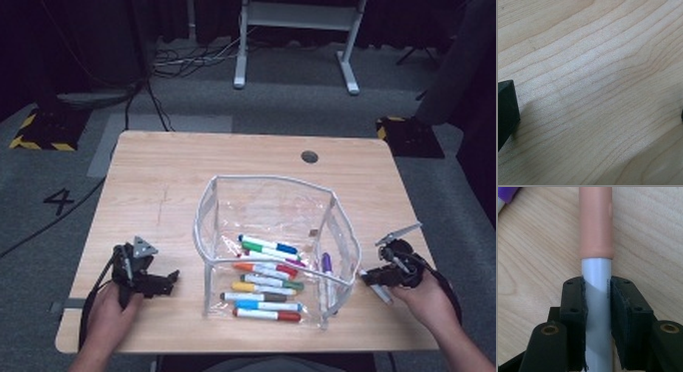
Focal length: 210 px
> Is the peach-capped marker @ [596, 223] farther from the camera than the spot at pixel [615, 224], or is it the other way around?
Looks like the spot at pixel [615, 224].
> Is the spot at pixel [524, 238] less than 300 mm away from where the picture was taken?
yes
> Which is the more distant of the spot at pixel [632, 347] and the spot at pixel [663, 220]?
That's the spot at pixel [663, 220].
> What's the depth of the spot at pixel [506, 321] in this frame (mm)?
Approximately 121 mm.
> What distance is the spot at pixel [572, 227] from the camera at (mm)?
I'd estimate 121 mm.
> How far away from the viewer does the spot at pixel [659, 234] sit (mm)?
Somewhere near 116 mm.
> How far is it from the peach-capped marker @ [596, 223] over to the spot at pixel [572, 227] (mm)?
Approximately 38 mm.
> For the log: distance between the spot at pixel [506, 321] and the spot at pixel [615, 224] (mm)?
They're about 83 mm apart.
